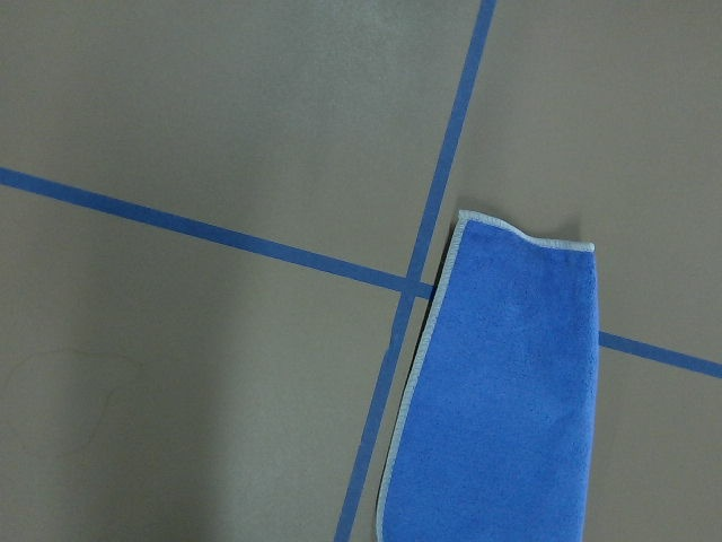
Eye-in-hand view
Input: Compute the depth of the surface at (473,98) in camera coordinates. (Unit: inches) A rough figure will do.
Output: 14 in
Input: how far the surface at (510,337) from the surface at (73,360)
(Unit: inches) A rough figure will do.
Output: 11 in
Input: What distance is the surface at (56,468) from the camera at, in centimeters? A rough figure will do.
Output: 33 cm
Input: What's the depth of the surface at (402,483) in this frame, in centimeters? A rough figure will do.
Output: 35 cm
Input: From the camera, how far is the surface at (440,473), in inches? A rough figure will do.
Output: 14 in
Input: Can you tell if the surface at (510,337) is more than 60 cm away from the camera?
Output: no
